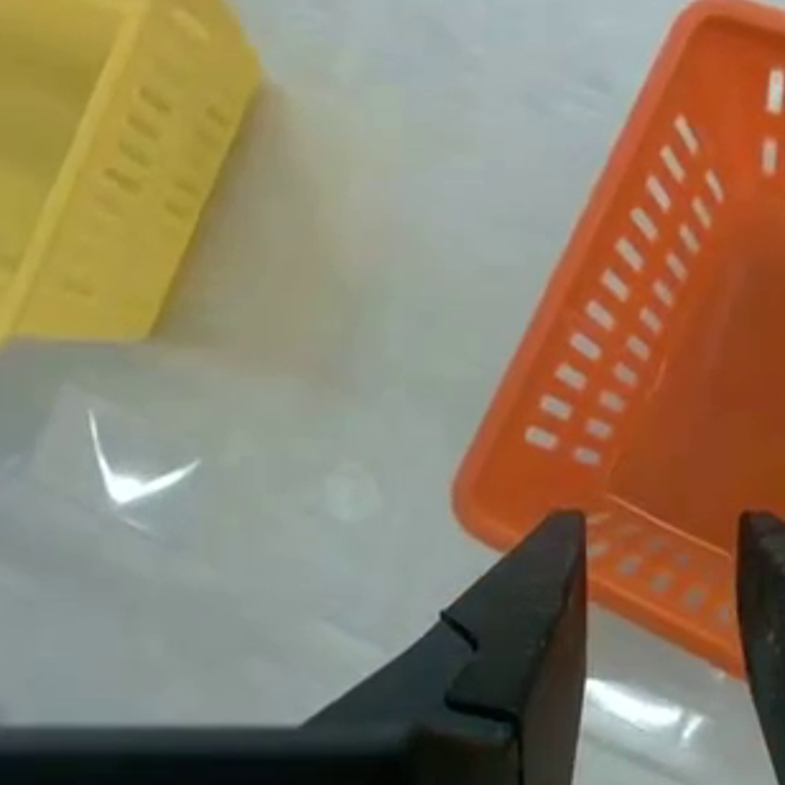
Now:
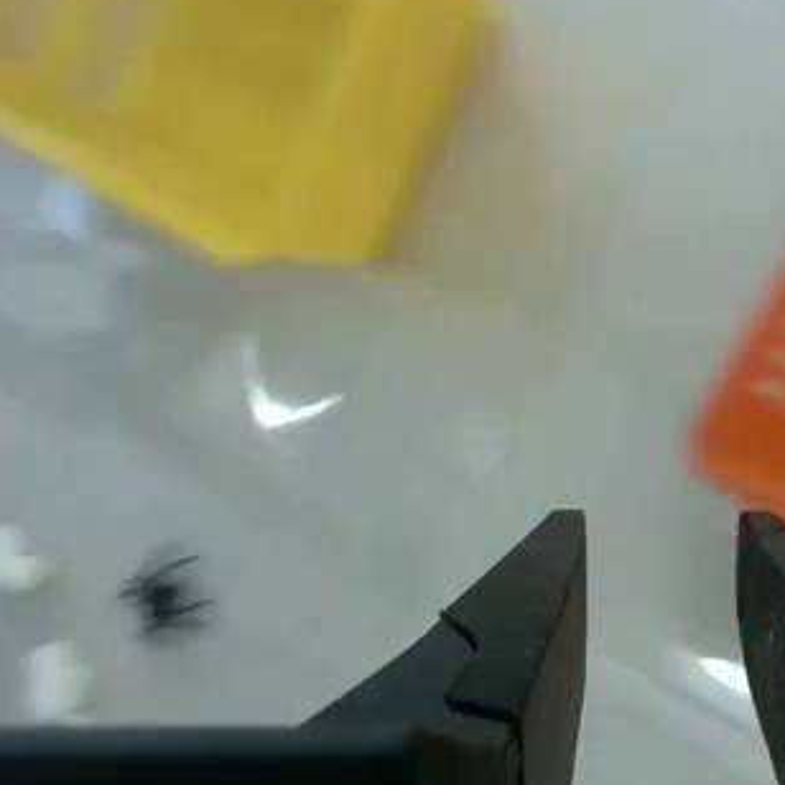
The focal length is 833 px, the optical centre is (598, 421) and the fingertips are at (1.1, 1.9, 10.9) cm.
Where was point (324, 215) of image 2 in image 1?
[78, 295]
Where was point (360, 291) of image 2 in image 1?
[138, 370]
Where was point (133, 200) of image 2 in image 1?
out of view
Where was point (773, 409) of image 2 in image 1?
[546, 457]
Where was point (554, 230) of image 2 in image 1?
[338, 294]
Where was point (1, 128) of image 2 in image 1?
out of view
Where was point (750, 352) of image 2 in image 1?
[518, 401]
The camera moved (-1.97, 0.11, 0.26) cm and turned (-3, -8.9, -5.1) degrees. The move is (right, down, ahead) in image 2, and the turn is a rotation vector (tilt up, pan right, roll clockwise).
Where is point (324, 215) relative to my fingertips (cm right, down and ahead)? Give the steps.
Same point in image 1: (78, 295)
Lens distortion: small
Corrected for the turn = (78, 295) rotated by (3, 8.9, 5.1) degrees = (253, 224)
Parallax in x = 253 - 324 = -71 px
Pixels from centre = 253 - 598 = -345 px
Depth = (focal length * move right - pixels from centre * move ahead) / parallax = (833 * (-1.97) - (-345) * 0.26) / (-71) = (-1641.01 - (-89.7)) / (-71) = -1551.31 / (-71) = 21.8 cm
Right of the camera = (x - centre x) * depth / focal length = (324 - 598) * 21.8 / 833 = -7.2 cm
Down from the camera = (y - centre y) * depth / focal length = (215 - 421) * 21.8 / 833 = -5.4 cm
Offset = (right, down, depth) - fingertips = (-7.2, -5.4, 21.8) - (1.1, 1.9, 10.9) = (-8.3, -7.3, 10.9) cm
Between the fingers? no
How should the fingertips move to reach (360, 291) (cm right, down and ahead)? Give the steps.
Same point in image 1: (138, 370)
Lens distortion: small
Corrected for the turn = (138, 370) rotated by (3, 8.9, 5.1) degrees = (300, 298)
Parallax in x = 300 - 360 = -60 px
Pixels from centre = 300 - 598 = -298 px
Depth = (focal length * move right - pixels from centre * move ahead) / parallax = (833 * (-1.97) - (-298) * 0.26) / (-60) = (-1641.01 - (-77.48)) / (-60) = -1563.53 / (-60) = 26.1 cm
Right of the camera = (x - centre x) * depth / focal length = (360 - 598) * 26.1 / 833 = -7.5 cm
Down from the camera = (y - centre y) * depth / focal length = (291 - 421) * 26.1 / 833 = -4.1 cm
Offset = (right, down, depth) - fingertips = (-7.5, -4.1, 26.1) - (1.1, 1.9, 10.9) = (-8.6, -6.0, 15.2) cm
Between the fingers? no
